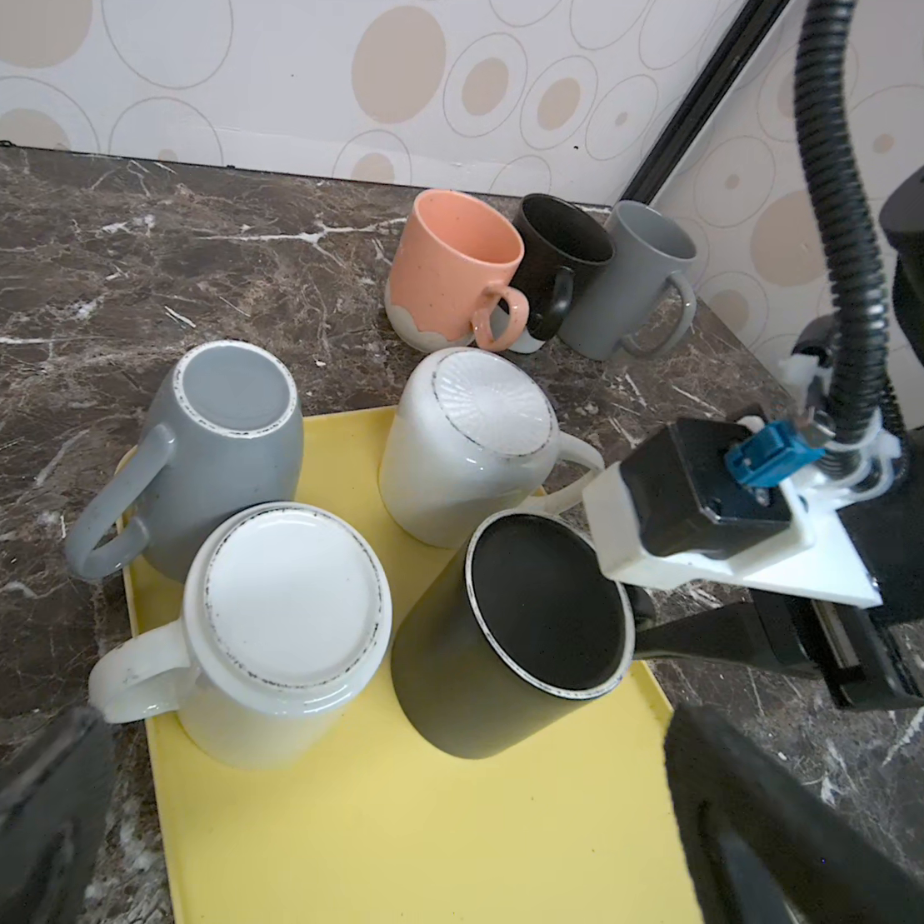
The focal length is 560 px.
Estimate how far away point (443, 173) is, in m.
0.689
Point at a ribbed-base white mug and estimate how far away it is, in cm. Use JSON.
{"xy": [481, 443], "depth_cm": 28.8}
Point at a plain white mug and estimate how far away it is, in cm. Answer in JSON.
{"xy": [281, 616], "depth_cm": 20.9}
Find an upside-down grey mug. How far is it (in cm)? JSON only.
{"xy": [232, 435], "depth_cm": 22.5}
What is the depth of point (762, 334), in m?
0.717
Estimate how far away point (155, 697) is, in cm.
21.5
